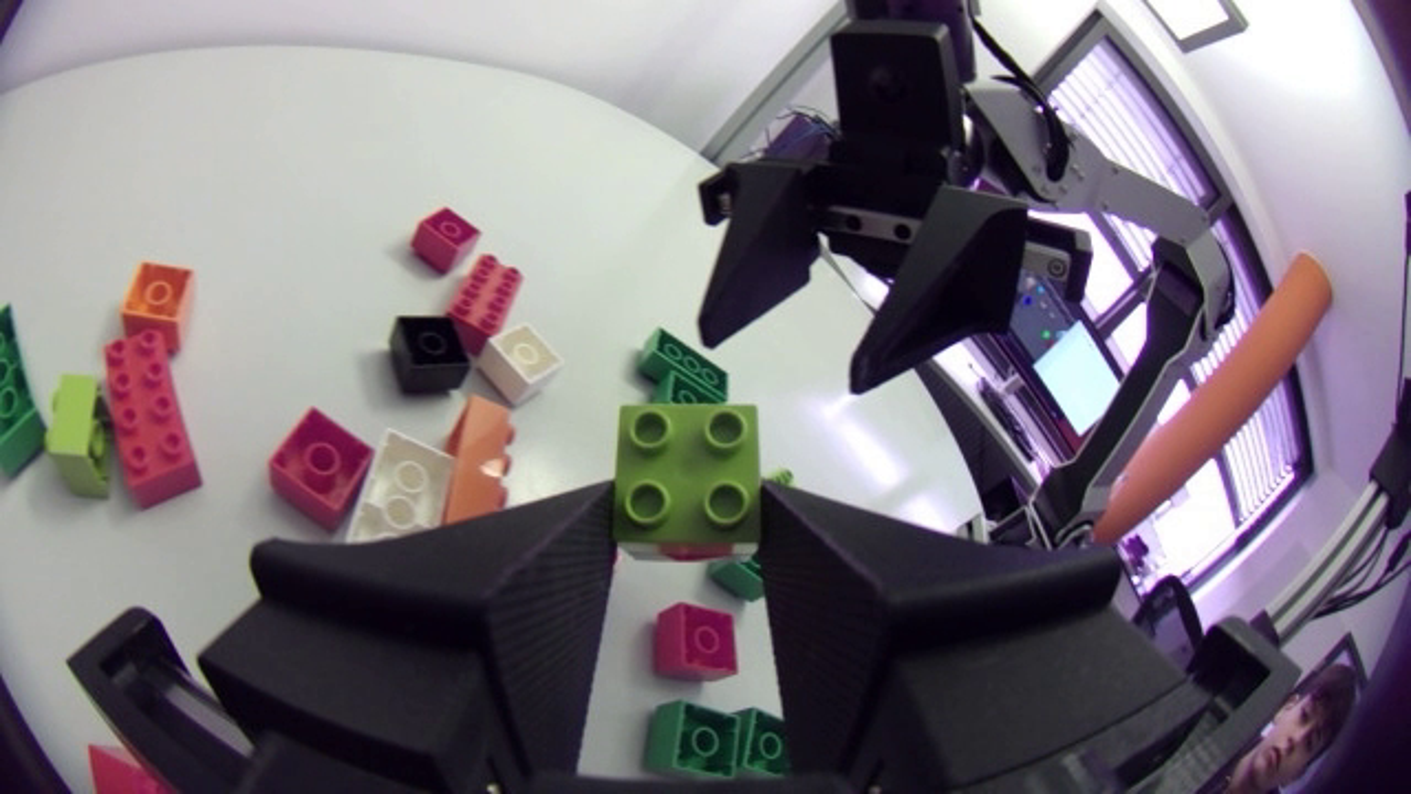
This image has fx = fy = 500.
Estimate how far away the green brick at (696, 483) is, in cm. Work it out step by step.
True span ≈ 3.1 cm
Opposite edges: (616, 483), (759, 483)
Span in the image = 759 − 616 = 143 px
Distance = focal length × true span / span in the image = 500 × 3.1 / 143 = 10.8 cm
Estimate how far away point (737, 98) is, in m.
1.289
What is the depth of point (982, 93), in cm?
19.3
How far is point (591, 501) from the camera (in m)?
0.086
